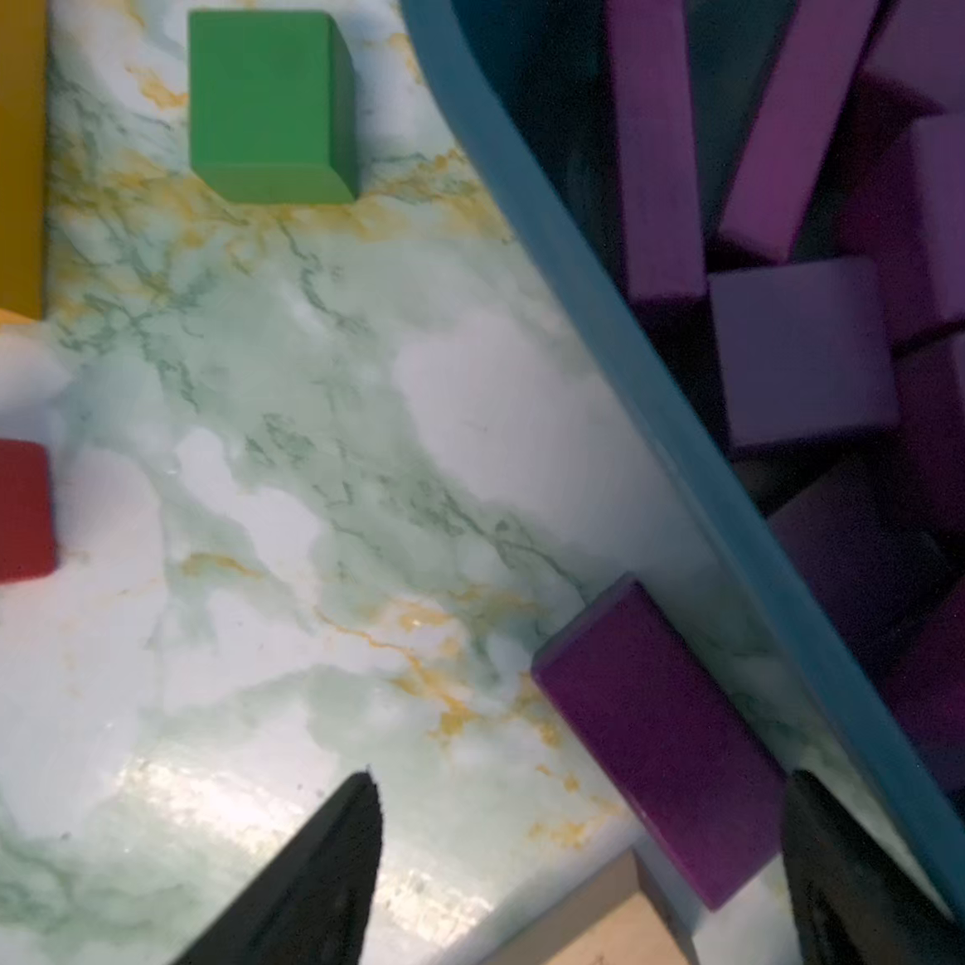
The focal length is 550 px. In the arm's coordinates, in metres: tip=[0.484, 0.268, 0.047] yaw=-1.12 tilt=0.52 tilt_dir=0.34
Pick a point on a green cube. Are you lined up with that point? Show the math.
Green cube: pixel (266, 60)
Spot straight below the gripper: (559, 728)
Error right in the picture ≈ -0.063 m
Error up in the picture ≈ 0.132 m
Picture right, in the arm's axes = (cos(yaw), sin(yaw)) = (cos(-1.12), sin(-1.12)) = (0.436, -0.900)
Picture up, in the arm's axes = (-sin(yaw), cos(yaw)) = (0.900, 0.436)
Move = error right * picture right + error up * picture up = -0.063 * (0.436, -0.900) + 0.132 * (0.900, 0.436) = (0.091, 0.114) m
New position = tip + move = (0.484, 0.268) + (0.091, 0.114) = (0.575, 0.382) m
Length of the move = sqrt(0.091^2 + 0.114^2) = 0.146 m
Lined up (within 0.02 m)? 0.146 >= 0.02, so no
